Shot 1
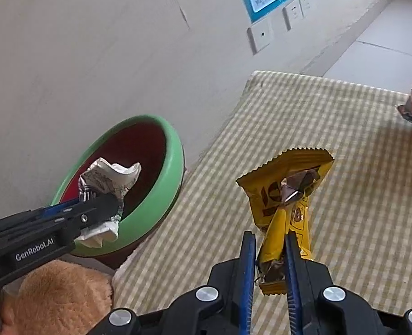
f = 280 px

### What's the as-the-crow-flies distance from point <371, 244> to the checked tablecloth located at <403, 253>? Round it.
Between point <371, 244> and the checked tablecloth located at <403, 253>, the distance is 3 centimeters.

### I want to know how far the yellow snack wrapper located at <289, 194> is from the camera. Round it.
The yellow snack wrapper located at <289, 194> is at a depth of 12 centimeters.

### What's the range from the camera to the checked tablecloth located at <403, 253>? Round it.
The range from the camera to the checked tablecloth located at <403, 253> is 20 centimeters.

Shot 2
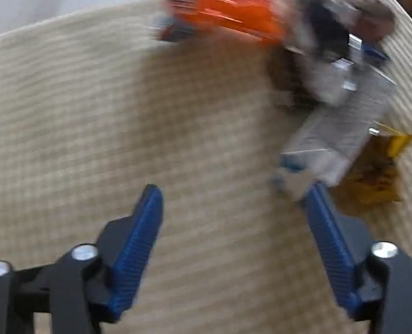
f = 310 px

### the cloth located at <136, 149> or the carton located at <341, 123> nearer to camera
The cloth located at <136, 149> and the carton located at <341, 123> differ in depth, and the closer of them is the carton.

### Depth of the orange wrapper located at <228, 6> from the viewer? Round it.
The estimated depth of the orange wrapper located at <228, 6> from the camera is 25 centimeters.

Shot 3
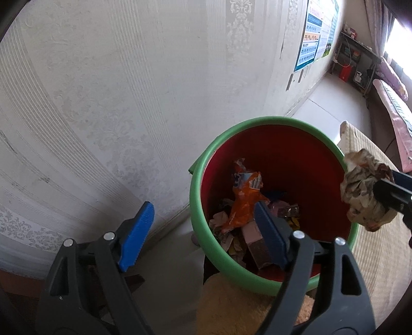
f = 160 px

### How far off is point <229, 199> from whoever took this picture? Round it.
Looking through the camera, point <229, 199> is about 34 centimeters away.

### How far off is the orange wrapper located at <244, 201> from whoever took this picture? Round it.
From the viewpoint of this photo, the orange wrapper located at <244, 201> is 25 centimeters away.

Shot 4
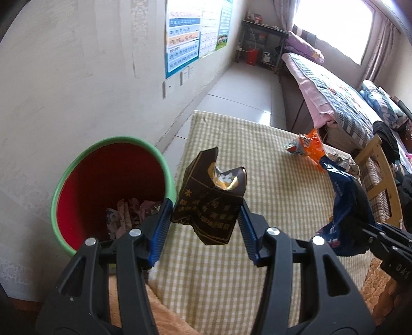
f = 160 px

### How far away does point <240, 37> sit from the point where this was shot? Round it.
Point <240, 37> lies at roughly 179 centimeters from the camera.

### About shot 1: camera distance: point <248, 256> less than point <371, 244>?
Yes

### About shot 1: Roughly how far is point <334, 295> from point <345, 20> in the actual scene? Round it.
A string stretched from point <334, 295> to point <345, 20> would measure 133 centimeters.

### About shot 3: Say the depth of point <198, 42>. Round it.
The range from the camera to point <198, 42> is 18 centimeters.

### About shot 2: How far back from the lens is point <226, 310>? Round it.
From where the picture was taken, point <226, 310> is about 20 centimeters away.

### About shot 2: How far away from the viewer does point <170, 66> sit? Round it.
The distance from the camera to point <170, 66> is 27 centimeters.

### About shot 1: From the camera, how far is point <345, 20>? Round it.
From where the picture was taken, point <345, 20> is about 102 centimeters away.

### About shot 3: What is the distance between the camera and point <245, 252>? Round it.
The scene depth at point <245, 252> is 28 centimeters.

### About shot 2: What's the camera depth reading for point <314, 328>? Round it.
Point <314, 328> sits 19 centimeters from the camera.

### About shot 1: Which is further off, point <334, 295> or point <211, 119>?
Of the two, point <334, 295> and point <211, 119>, the farther is point <211, 119>.

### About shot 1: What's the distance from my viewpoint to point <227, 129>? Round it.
Point <227, 129> appears at a camera distance of 38 centimeters.

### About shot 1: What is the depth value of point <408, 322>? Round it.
The estimated depth of point <408, 322> from the camera is 5 centimeters.

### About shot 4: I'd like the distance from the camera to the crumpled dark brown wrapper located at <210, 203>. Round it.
The distance from the camera to the crumpled dark brown wrapper located at <210, 203> comes out to 9 centimeters.

